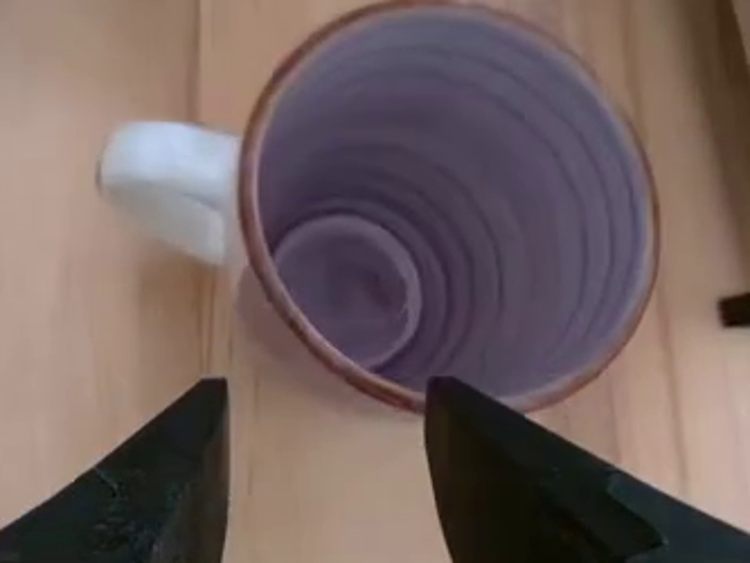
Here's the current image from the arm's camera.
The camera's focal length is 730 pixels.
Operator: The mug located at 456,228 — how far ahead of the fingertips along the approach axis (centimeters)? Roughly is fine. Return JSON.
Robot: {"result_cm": 11}
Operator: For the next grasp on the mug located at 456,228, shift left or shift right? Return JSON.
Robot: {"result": "right"}
